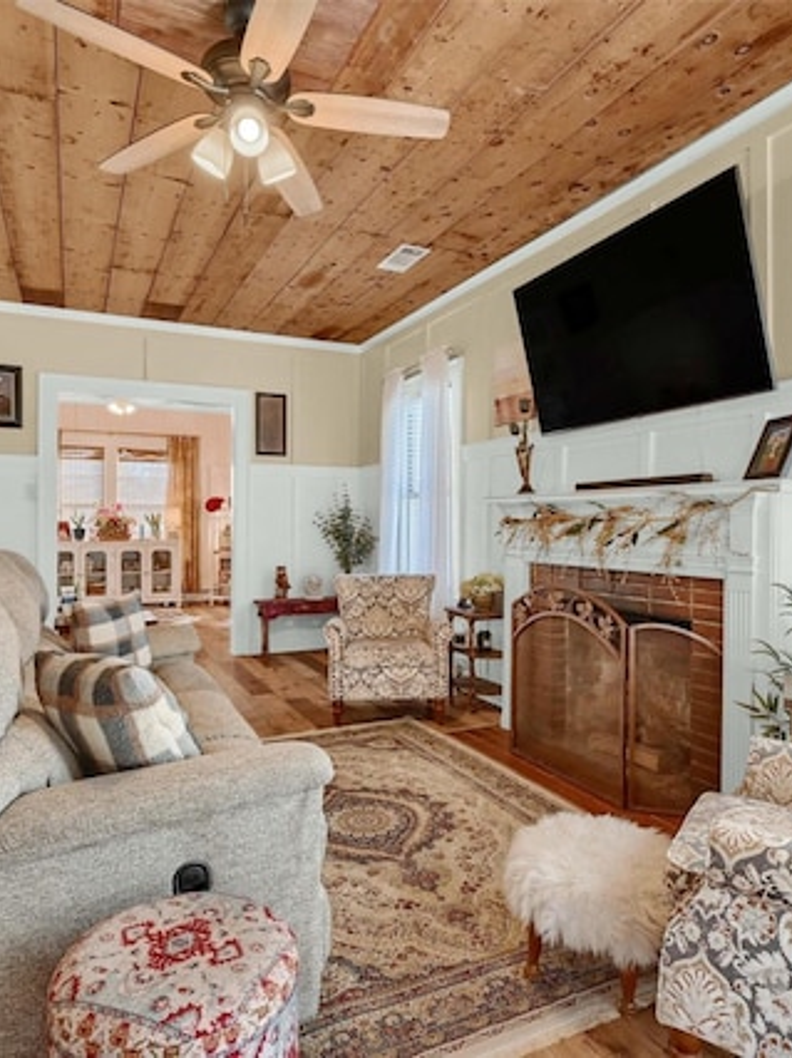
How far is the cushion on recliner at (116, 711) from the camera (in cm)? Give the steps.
Opposite edges: (42, 711), (183, 711)
Real size ≈ 31.7 cm
Size in pixels = 183 - 42 = 141 px
Focal length ≈ 690 px
Distance from the camera = focal length · real size / size in pixels = 690 · 31.7 / 141 = 155.1 cm
